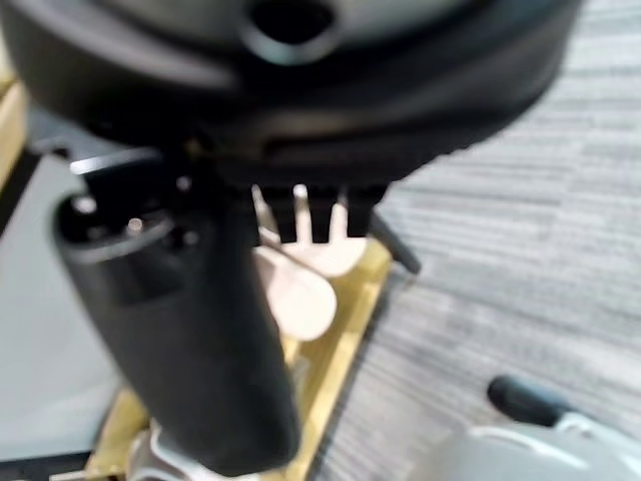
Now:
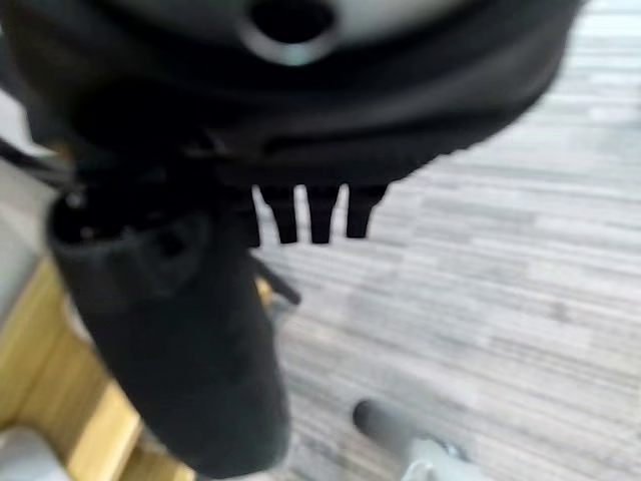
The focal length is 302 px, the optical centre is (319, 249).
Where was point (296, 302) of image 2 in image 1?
[416, 271]
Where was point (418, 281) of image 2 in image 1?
[575, 245]
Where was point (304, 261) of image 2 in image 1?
[424, 227]
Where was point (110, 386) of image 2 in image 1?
hidden
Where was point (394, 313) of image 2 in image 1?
[541, 282]
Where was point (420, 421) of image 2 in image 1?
[577, 404]
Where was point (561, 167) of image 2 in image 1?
out of view
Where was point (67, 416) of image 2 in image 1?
hidden
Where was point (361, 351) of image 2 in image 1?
[497, 322]
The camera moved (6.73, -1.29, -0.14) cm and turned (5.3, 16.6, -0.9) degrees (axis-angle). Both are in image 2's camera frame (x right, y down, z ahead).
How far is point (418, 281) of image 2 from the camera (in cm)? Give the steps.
Match in image 1: (575, 245)
Lens distortion: small
With the camera's turn undone = (575, 245) rotated by (-5.3, -16.6, 0.9) degrees = (452, 274)
Parallax in x = 452 − 418 = 34 px
Pixels from centre = 452 − 319 = 133 px
Depth = (focal length × move right − pixels from centre × move ahead) ÷ parallax = (302 × 6.73 − 133 × (-0.14)) ÷ 34 = (2032.46 − (-18.62)) ÷ 34 = 2051.08 ÷ 34 = 60.3 cm
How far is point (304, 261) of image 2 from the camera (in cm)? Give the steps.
Match in image 1: (424, 227)
Lens distortion: small
With the camera's turn undone = (424, 227) rotated by (-5.3, -16.6, 0.9) degrees = (332, 256)
Parallax in x = 332 − 304 = 28 px
Pixels from centre = 332 − 319 = 13 px
Depth = (focal length × move right − pixels from centre × move ahead) ÷ parallax = (302 × 6.73 − 13 × (-0.14)) ÷ 28 = (2032.46 − (-1.82)) ÷ 28 = 2034.28 ÷ 28 = 72.7 cm
